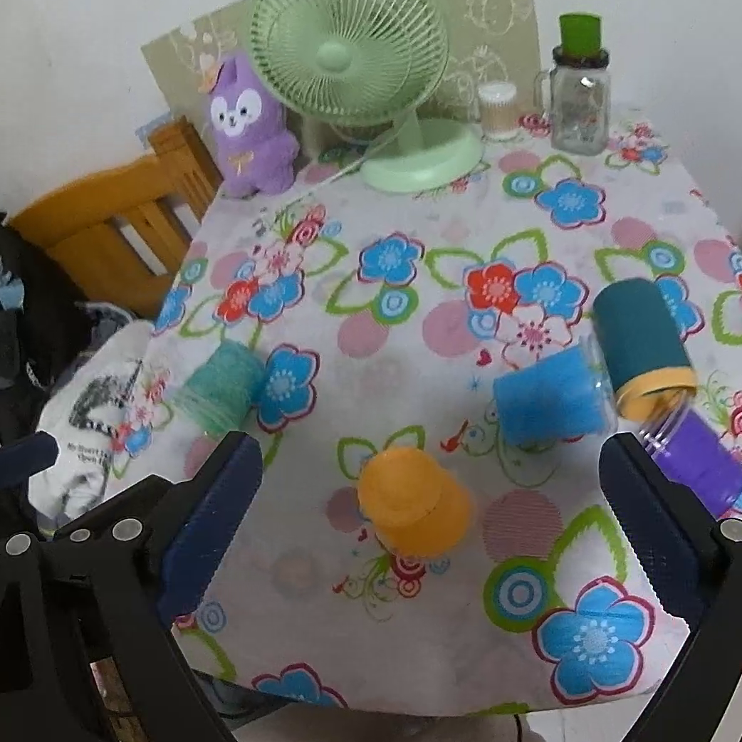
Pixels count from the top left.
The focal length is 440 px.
Input: Measure the width of the blue cup @ 550,398 from the image. In inches, please.
Output: 2.9 inches.
Input: what is distance of the blue cup @ 550,398 to the camera
In inches, please.
Output: 11.3 inches.
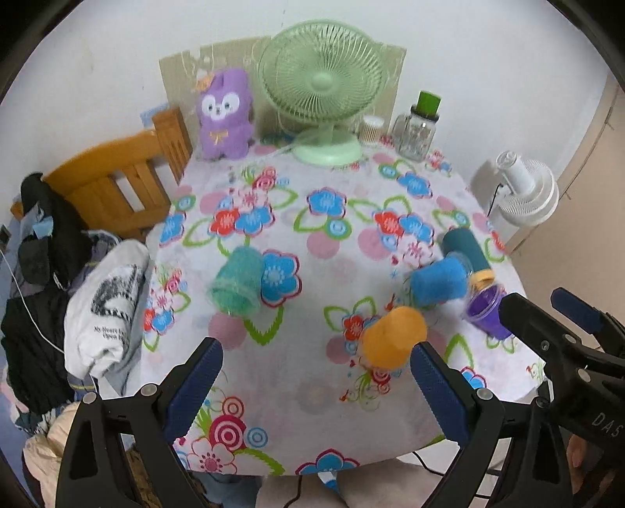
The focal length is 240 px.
Input: what is distance of the orange cup @ 392,340 to the camera
In inches, please.
Output: 9.2 inches.
